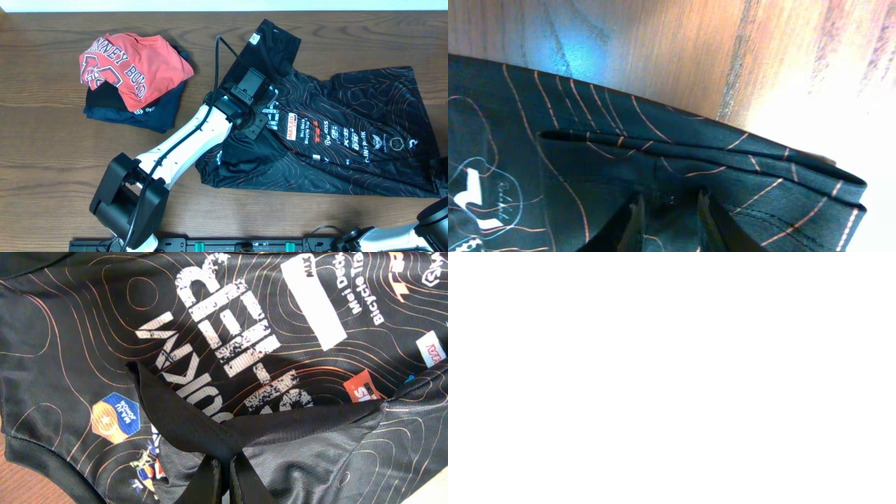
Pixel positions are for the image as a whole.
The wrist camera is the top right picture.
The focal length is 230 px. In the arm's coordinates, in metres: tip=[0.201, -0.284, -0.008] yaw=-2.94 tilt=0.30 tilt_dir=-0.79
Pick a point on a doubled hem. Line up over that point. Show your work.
Doubled hem: pixel (729, 151)
Spot straight below the gripper: (669, 207)
Gap right in the image: about 0.023 m
Gap up in the image: about 0.025 m
Image right, in the arm's axes = (cos(yaw), sin(yaw)) = (cos(-2.94), sin(-2.94)) = (-0.980, -0.200)
Image up, in the arm's axes = (-sin(yaw), cos(yaw)) = (0.200, -0.980)
Move = gap right * image right + gap up * image up = 0.023 * (-0.980, -0.200) + 0.025 * (0.200, -0.980) = (-0.018, -0.029) m
Goal = tip + move = (0.201, -0.284) + (-0.018, -0.029) = (0.183, -0.313) m
Length of the move = sqrt((-0.018)^2 + (-0.029)^2) = 0.034 m
Lined up before the move (within 0.02 m)? 0.034 >= 0.02, so no
